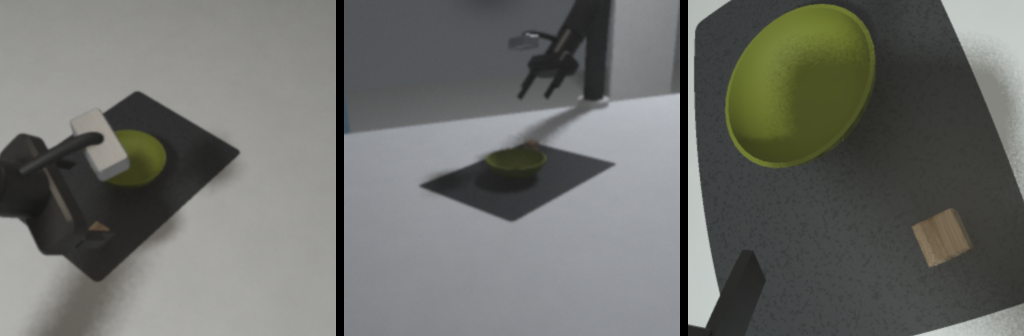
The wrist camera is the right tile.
**Say the depth of the bowl at (800, 86). In m, please. Round it. Digits only.**
0.26

**camera to the block at (942, 237) distance pls
In m, please. Round it. Digits only.**
0.18

**Estimate the true distance between the bowl at (800, 86) and the block at (942, 237). In m, please. Round it. Digits only.**
0.15

